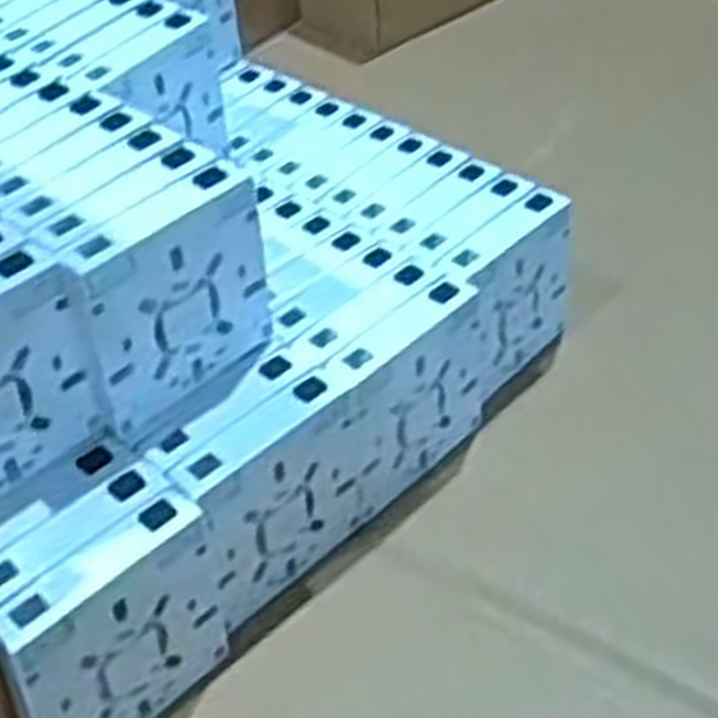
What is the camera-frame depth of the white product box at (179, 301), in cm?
49.6
